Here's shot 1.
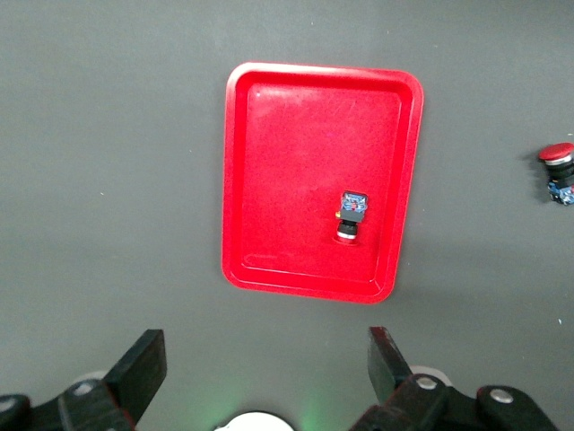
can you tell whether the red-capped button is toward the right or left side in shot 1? right
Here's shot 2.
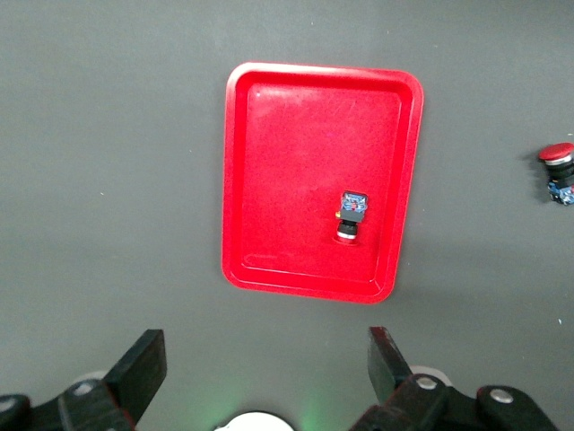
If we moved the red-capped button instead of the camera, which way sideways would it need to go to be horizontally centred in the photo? left
